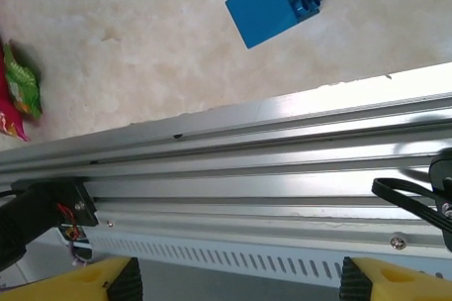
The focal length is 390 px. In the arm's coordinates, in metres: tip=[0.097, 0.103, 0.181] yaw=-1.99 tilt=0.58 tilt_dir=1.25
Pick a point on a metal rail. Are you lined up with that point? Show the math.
Metal rail: at (318, 136)
Going straight down, the gripper lands at: (406, 67)
Error right in the image ≈ -0.051 m
Error up in the image ≈ -0.065 m
Image right, in the arm's axes = (cos(yaw), sin(yaw)) = (cos(-1.99), sin(-1.99)) = (-0.407, -0.913)
Image up, in the arm's axes = (-sin(yaw), cos(yaw)) = (0.913, -0.407)
Move = error right × image right + error up × image up = -0.051 × (-0.407, -0.913) + (-0.065) × (0.913, -0.407) = (-0.039, 0.073) m
Goal = tip + move = (0.097, 0.103) + (-0.039, 0.073) = (0.058, 0.176) m
Distance to move = √((-0.039)² + 0.073²) = 0.083 m
Lined up (within 0.02 m)? 0.083 ≥ 0.02, so no
